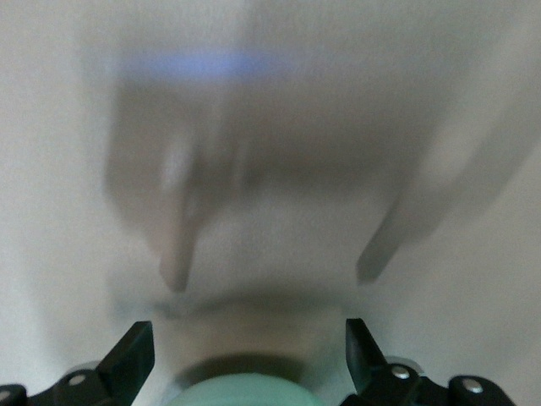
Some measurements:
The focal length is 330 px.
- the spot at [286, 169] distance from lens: 5.0 inches.
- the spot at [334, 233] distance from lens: 5.7 inches.
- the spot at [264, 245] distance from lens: 5.8 inches.
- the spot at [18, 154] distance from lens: 4.8 inches.
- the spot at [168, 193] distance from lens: 5.2 inches.
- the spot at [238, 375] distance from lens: 7.6 inches.
